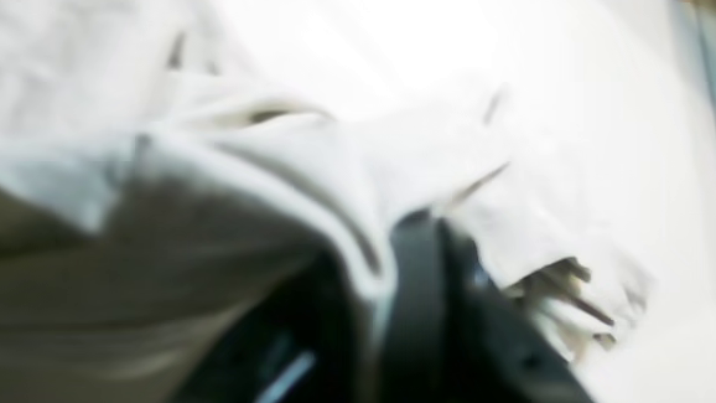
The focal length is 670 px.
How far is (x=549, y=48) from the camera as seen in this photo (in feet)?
2.07

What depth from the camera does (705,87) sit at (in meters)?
0.88

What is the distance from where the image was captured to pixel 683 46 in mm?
874

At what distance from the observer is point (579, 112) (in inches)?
24.86

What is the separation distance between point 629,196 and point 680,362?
0.17 m

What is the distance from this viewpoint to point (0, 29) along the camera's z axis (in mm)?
276

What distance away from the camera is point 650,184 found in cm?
69.1

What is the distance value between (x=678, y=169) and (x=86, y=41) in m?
0.66

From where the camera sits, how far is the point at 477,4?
571 millimetres

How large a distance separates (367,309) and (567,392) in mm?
32

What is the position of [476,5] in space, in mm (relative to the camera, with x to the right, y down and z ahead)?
(96, -155, 567)

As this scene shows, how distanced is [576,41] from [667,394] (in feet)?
1.13

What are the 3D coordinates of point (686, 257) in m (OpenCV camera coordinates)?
(0.350, 0.060, 0.700)

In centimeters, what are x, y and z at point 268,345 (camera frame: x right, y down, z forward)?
(-1.2, 1.9, 8.7)

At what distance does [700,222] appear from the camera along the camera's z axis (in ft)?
2.45

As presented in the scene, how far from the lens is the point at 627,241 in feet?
2.05
